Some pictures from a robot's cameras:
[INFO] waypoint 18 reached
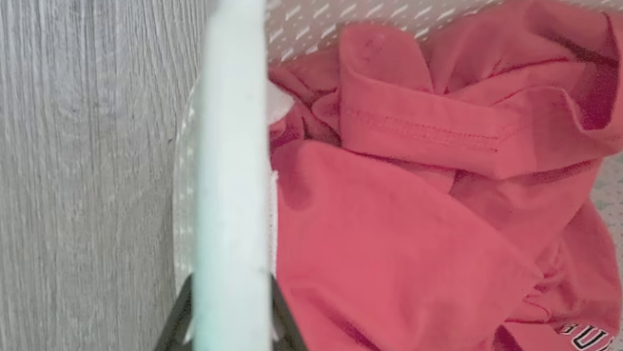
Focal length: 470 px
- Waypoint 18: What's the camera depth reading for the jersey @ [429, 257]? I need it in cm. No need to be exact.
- It's 19 cm away.
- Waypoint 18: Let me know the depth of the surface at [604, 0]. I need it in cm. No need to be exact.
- That's 22 cm.
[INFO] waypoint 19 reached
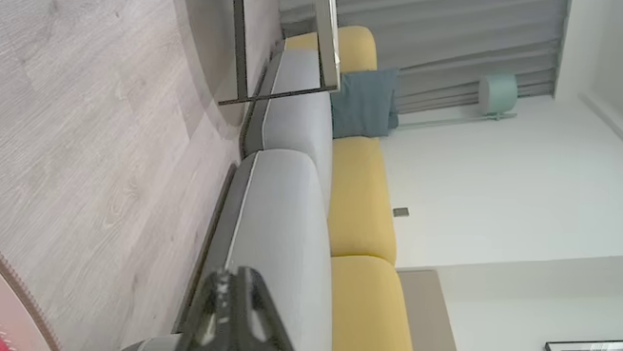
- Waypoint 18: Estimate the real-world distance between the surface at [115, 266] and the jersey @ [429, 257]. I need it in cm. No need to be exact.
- It's about 16 cm.
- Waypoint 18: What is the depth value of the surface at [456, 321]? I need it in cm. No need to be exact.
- Around 19 cm.
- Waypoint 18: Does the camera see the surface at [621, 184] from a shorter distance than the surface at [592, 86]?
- no
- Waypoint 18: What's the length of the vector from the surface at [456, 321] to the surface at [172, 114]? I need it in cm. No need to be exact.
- Roughly 17 cm in a straight line.
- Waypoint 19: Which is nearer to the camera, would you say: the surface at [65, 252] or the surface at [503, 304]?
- Pretty sure it's the surface at [65, 252].
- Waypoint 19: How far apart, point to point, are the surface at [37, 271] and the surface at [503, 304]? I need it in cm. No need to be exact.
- approx 270 cm
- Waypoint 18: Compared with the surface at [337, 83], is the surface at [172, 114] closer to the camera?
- no
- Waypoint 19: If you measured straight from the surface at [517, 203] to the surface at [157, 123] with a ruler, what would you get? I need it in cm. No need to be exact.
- My estimate is 256 cm.
